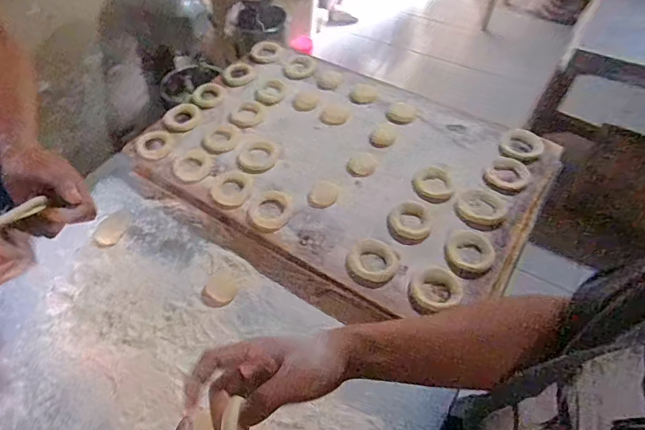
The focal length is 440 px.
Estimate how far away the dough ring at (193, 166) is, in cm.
73.3
